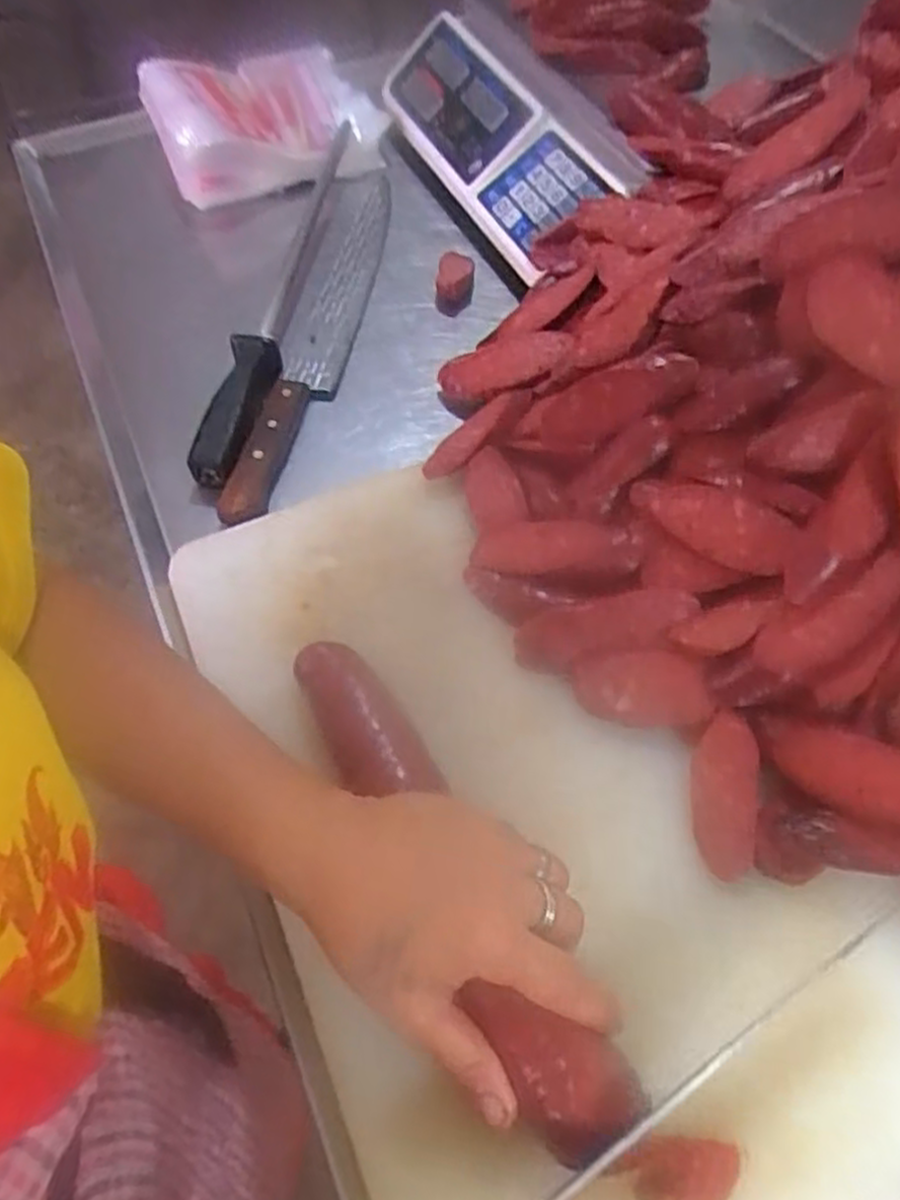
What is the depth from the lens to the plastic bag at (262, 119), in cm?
73.4
